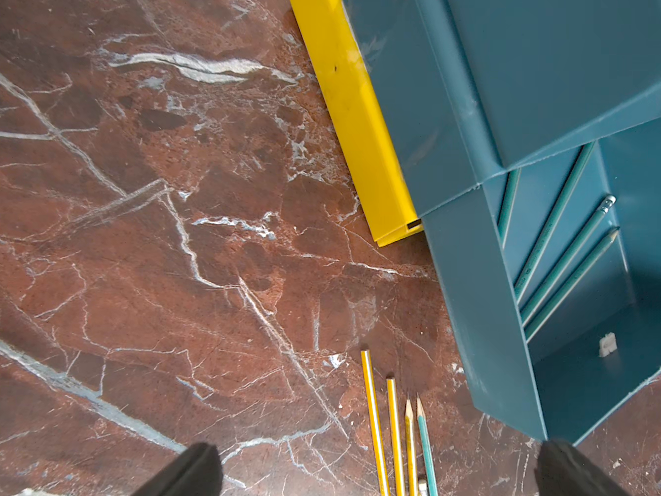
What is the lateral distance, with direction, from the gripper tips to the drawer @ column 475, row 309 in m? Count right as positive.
0.05

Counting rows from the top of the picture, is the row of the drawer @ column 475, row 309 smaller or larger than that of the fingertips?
Smaller

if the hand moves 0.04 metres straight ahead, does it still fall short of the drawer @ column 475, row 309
Yes

